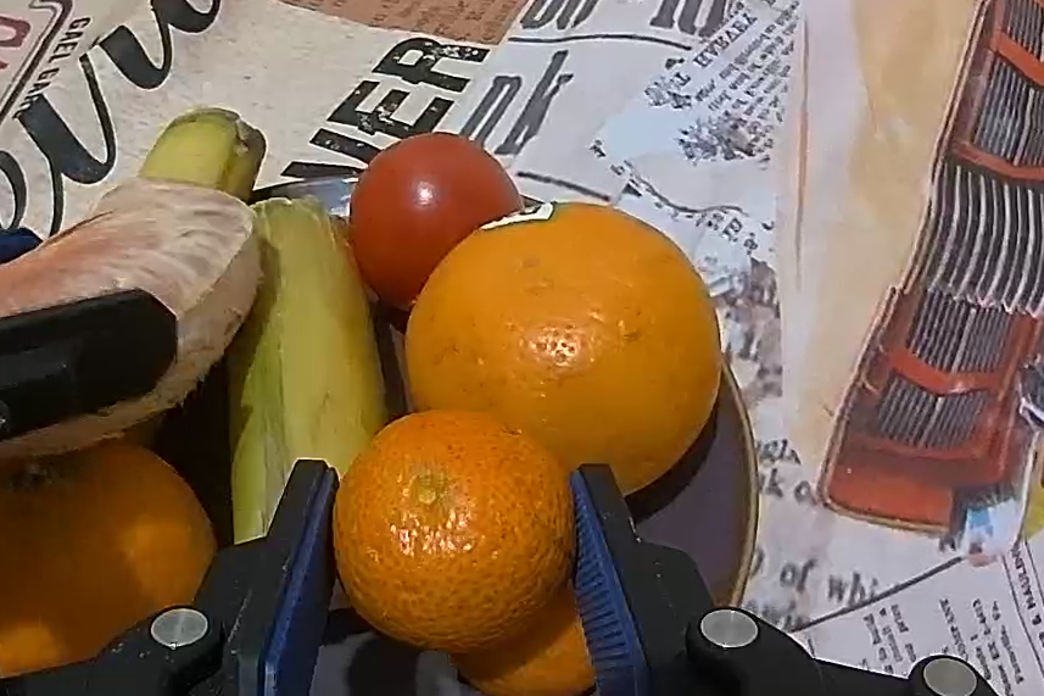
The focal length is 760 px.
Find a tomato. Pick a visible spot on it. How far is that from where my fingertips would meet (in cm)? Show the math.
Where the fingertips would meet: pixel (452, 511), depth ≈ 12.9 cm
Tomato: pixel (423, 193), depth ≈ 18.3 cm
Ahead = object depth - fingertip depth = 18.3 - 12.9 = 5.4 cm
Right of the fingertips ≈ -0.7 cm
Down from the fingertips ≈ -6.4 cm
Total distance = √(ahead² + right² + down²) = √(5.4² + (-0.7)² + (-6.4)²) = 8.4 cm
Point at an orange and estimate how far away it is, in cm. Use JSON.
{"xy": [573, 324], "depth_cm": 13.8}
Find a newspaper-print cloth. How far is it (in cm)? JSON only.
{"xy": [857, 60], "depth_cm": 23.2}
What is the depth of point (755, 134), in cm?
22.8
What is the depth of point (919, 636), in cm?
12.5
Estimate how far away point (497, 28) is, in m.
0.30
